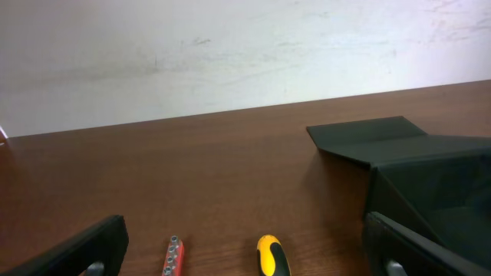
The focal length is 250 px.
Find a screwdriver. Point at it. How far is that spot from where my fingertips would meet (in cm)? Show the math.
Where the fingertips would meet: pixel (243, 226), depth ≈ 9.5 cm
Screwdriver: pixel (271, 257), depth ≈ 23.9 cm
Forward = object depth − fingertip depth = 23.9 − 9.5 = 14.4 cm
Right of the fingertips ≈ 2.6 cm
Down from the fingertips ≈ 8.0 cm
Straight-line distance = √(forward² + right² + down²) = √(14.4² + 2.6² + 8.0²) = 16.7 cm
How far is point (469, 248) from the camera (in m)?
0.257
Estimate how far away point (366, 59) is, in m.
0.607
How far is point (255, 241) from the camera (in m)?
0.292
